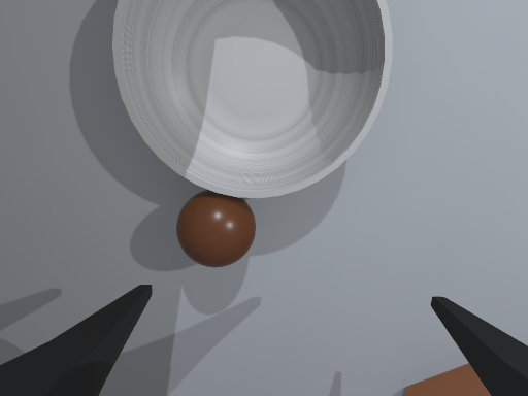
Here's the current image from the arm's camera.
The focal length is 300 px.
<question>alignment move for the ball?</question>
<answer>32 millimetres to the left; 17 millimetres up</answer>
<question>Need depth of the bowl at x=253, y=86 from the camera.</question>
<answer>approx. 147 millimetres</answer>
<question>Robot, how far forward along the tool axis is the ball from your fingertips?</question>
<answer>approx. 25 millimetres</answer>
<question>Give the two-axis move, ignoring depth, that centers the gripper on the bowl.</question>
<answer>17 millimetres to the left; 78 millimetres up</answer>
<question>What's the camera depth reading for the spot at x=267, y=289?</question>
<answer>approx. 188 millimetres</answer>
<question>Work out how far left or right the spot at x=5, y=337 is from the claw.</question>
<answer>185 millimetres to the left</answer>
